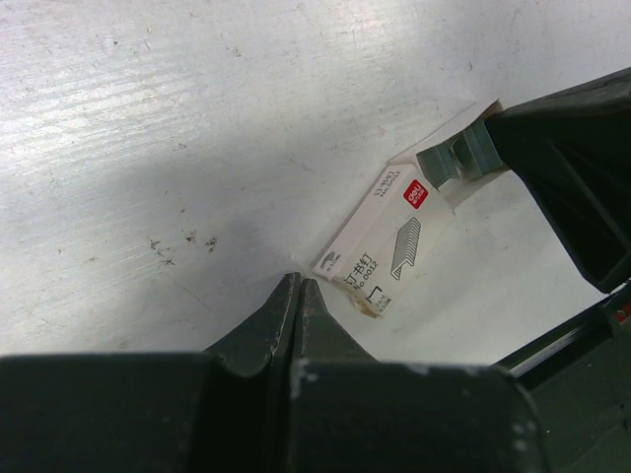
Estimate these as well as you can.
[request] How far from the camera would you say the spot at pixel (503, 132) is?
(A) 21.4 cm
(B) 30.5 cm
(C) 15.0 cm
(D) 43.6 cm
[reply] (C)
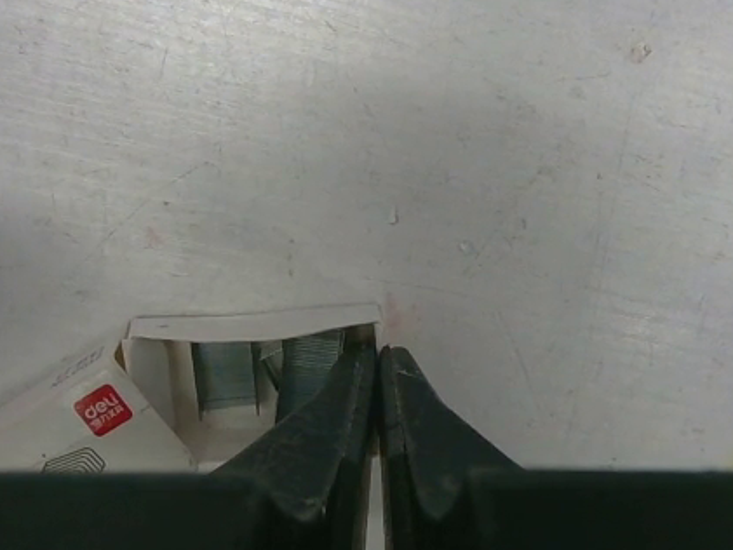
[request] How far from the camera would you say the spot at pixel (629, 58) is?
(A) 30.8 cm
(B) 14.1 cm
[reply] (B)
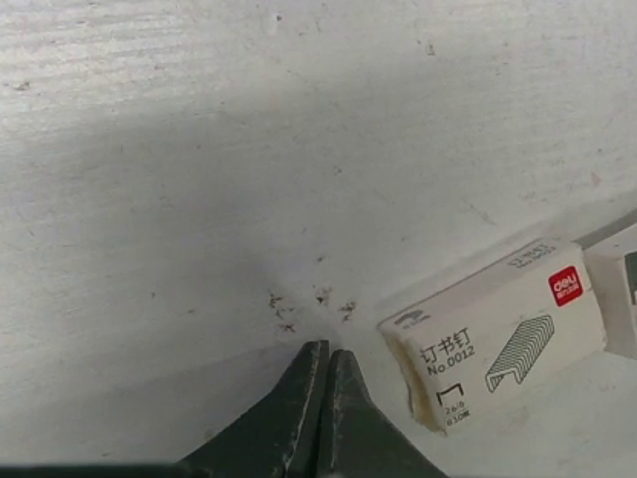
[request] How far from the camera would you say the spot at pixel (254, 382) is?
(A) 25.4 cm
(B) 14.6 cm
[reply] (B)
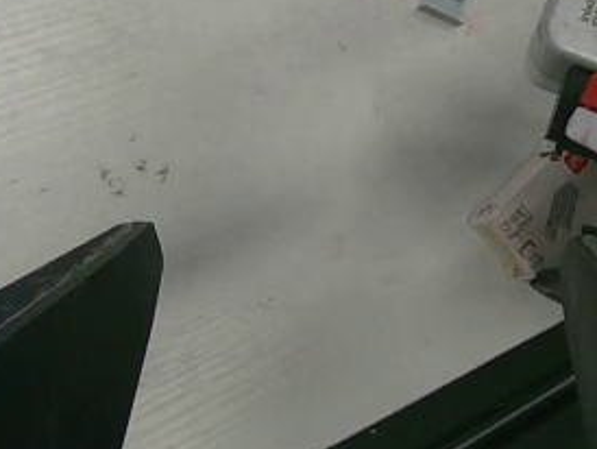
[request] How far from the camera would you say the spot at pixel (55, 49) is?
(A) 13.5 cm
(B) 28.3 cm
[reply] (B)
